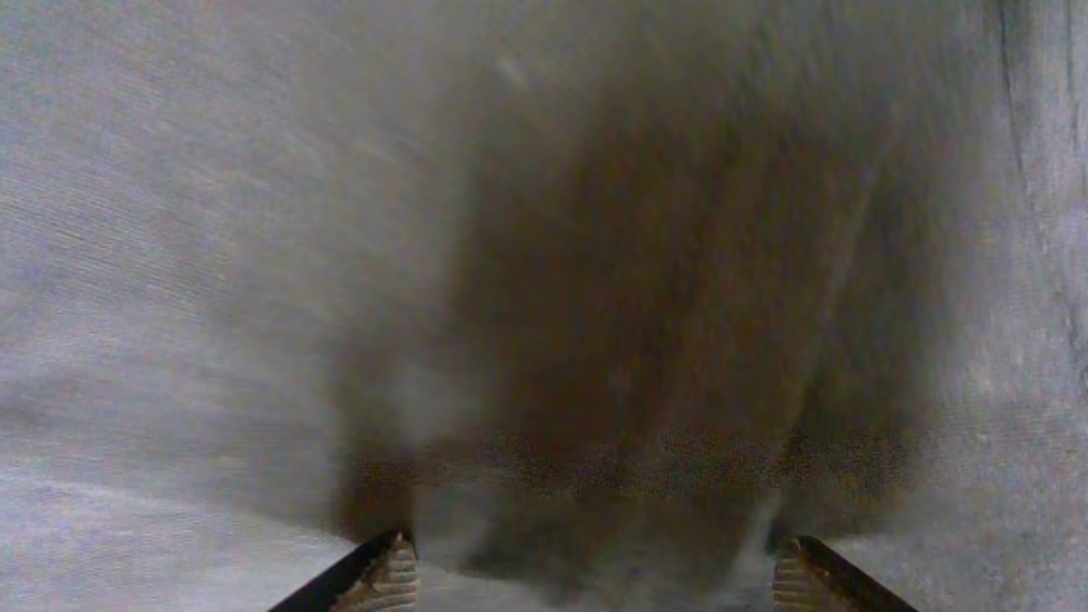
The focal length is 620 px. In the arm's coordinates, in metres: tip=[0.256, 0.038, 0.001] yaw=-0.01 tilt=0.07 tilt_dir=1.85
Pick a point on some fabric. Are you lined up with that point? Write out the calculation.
Fabric: pixel (248, 149)
Where the gripper would land: (593, 530)
Gap right in the image ≈ -0.048 m
Gap up in the image ≈ 0.062 m
Image right, in the arm's axes = (cos(yaw), sin(yaw)) = (cos(-0.01), sin(-0.01)) = (1.000, -0.010)
Image up, in the arm's axes = (-sin(yaw), cos(yaw)) = (0.010, 1.000)
Move = gap right × image right + gap up × image up = -0.048 × (1.000, -0.010) + 0.062 × (0.010, 1.000) = (-0.047, 0.062) m
Target = tip + move = (0.256, 0.038) + (-0.047, 0.062) = (0.209, 0.100) m
Length of the move = √((-0.047)² + 0.062²) = 0.078 m
Lined up (within 0.02 m)? 0.078 ≥ 0.02, so no
